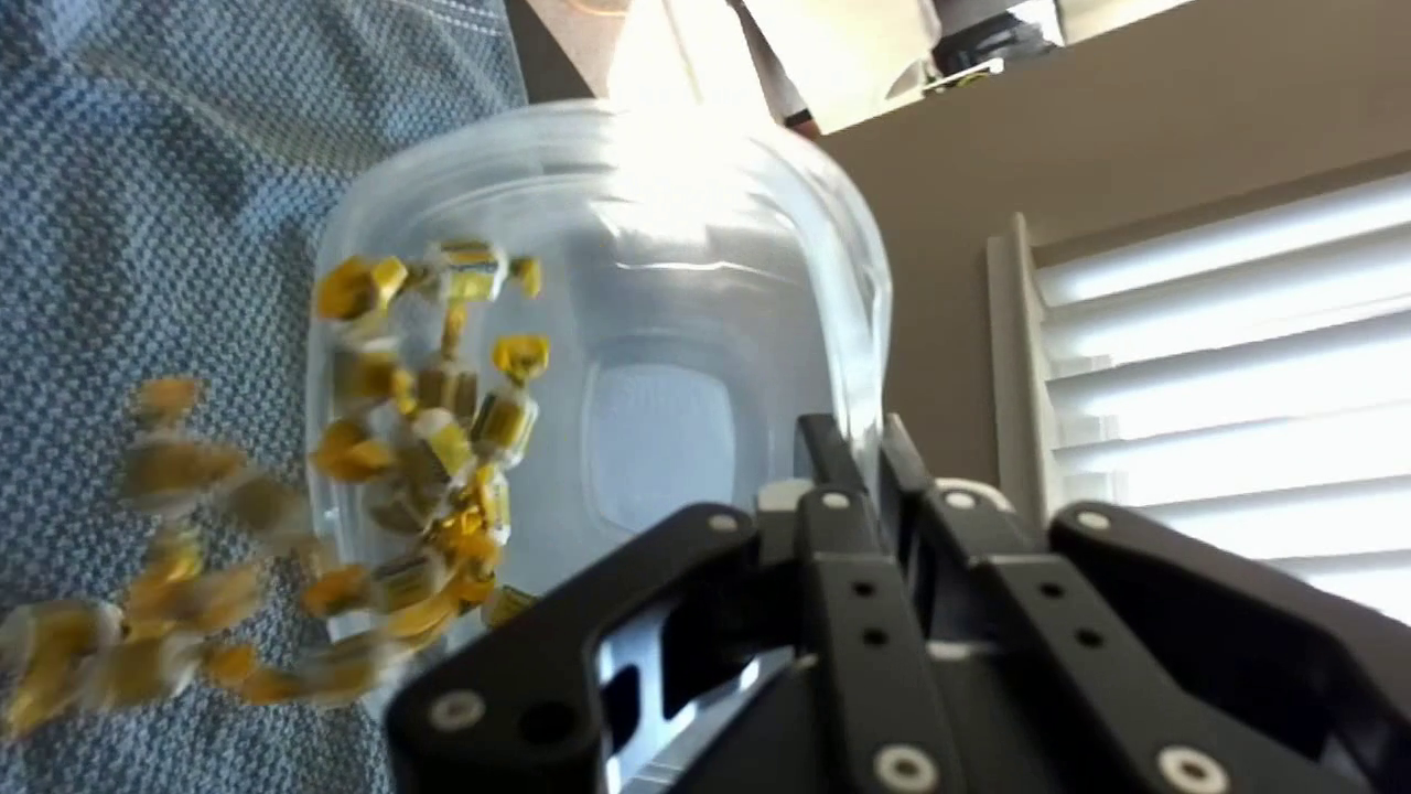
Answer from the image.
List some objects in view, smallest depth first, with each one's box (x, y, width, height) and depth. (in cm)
1. yellow wrapped candy: [134, 377, 68, 52], 24.4 cm
2. blue textured cloth: [0, 0, 524, 794], 26.7 cm

